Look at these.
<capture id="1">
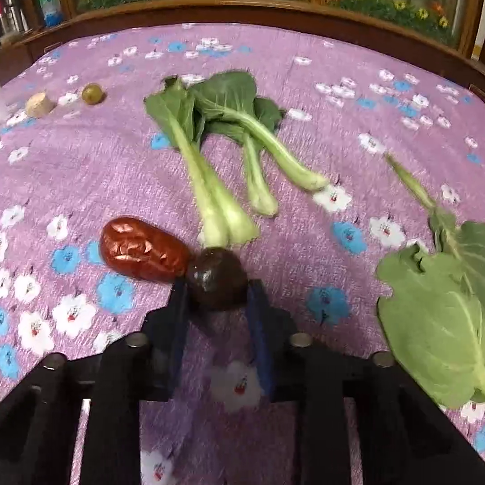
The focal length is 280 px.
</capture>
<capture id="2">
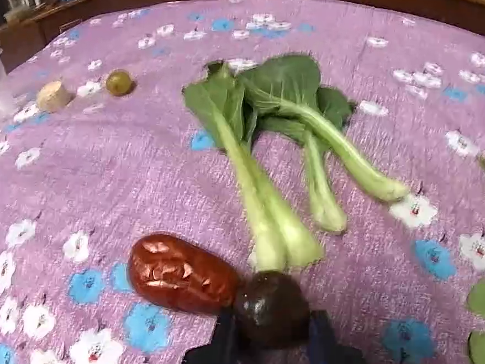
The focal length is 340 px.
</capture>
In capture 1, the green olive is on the left.
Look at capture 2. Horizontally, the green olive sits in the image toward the left.
